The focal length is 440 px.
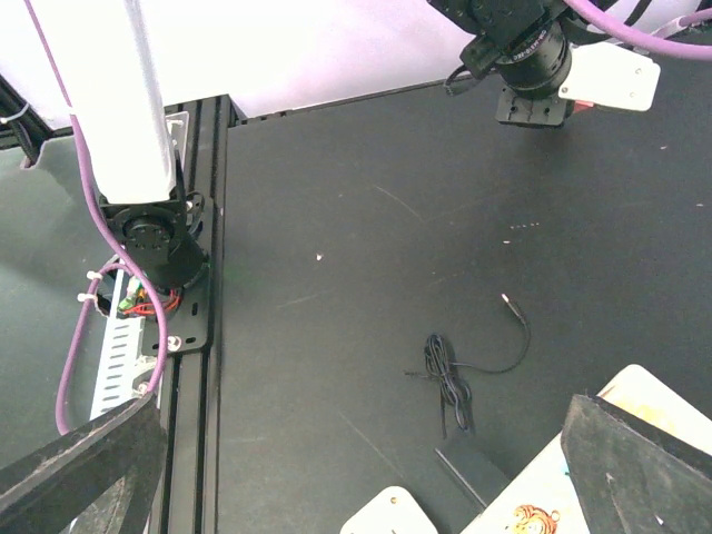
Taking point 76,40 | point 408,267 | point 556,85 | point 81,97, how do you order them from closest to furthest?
1. point 76,40
2. point 81,97
3. point 556,85
4. point 408,267

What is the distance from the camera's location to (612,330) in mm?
394

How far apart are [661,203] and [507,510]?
1.228 feet

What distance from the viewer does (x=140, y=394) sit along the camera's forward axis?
0.42 m

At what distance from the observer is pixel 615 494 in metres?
0.08

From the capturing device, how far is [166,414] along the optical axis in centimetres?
41.0

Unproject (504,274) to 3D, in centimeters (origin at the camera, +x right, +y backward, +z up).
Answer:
(15.5, -44.0, -0.6)

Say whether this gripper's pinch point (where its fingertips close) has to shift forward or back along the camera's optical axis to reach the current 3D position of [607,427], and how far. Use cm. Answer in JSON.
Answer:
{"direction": "back", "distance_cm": 1.8}

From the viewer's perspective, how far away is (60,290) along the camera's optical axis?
1.655 ft

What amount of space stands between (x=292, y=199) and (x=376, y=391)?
25.8 cm

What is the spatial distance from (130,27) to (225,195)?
0.30 meters

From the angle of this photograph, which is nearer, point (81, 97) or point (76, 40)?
point (76, 40)

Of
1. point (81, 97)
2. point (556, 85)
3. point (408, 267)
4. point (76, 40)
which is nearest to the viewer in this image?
point (76, 40)

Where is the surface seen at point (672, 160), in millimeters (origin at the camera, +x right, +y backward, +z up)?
(361, -484, 121)

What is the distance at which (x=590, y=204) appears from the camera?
469mm

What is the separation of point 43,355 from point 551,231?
557 millimetres

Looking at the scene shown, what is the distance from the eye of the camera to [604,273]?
425 mm

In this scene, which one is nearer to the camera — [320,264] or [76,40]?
[76,40]

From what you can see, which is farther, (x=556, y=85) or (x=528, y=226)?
(x=528, y=226)

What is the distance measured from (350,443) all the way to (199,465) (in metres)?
0.14

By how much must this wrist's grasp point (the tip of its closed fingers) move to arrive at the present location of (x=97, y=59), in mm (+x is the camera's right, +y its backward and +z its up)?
(-163, -176, 165)

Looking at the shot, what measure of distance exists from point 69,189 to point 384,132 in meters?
0.44

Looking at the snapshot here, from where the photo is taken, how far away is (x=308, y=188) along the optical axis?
0.54 metres

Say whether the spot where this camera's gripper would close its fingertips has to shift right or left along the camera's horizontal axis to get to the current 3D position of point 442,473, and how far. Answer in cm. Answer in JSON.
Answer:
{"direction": "right", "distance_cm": 7.1}

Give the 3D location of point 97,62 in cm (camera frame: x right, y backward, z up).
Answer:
(-16.1, -27.3, 13.0)

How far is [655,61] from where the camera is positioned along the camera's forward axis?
57.2 cm

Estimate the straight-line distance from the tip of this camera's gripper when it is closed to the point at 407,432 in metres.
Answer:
0.30
